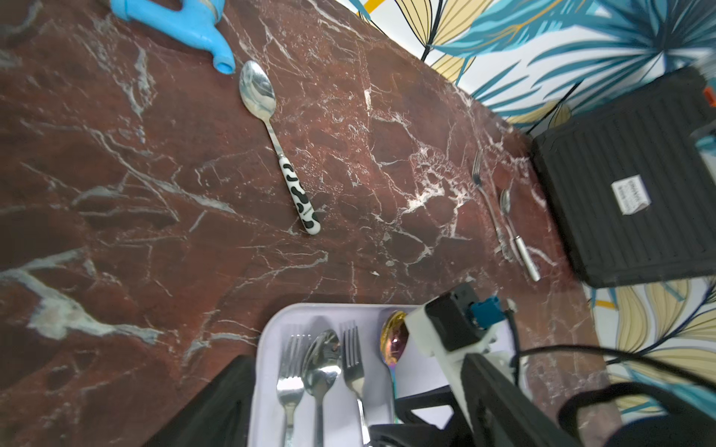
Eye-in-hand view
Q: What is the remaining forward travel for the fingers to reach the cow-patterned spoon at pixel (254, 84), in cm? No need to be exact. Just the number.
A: 23
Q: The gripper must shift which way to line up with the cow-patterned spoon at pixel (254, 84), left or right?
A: left
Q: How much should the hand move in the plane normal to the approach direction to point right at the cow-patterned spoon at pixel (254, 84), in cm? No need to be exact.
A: left by 10, then up by 9
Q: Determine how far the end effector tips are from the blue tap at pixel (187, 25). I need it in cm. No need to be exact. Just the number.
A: 31
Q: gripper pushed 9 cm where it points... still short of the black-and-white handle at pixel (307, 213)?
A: yep
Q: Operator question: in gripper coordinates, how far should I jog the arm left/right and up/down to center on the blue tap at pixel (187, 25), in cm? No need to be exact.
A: left by 16, then up by 14
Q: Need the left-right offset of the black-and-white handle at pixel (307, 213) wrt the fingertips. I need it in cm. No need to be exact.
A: left by 5
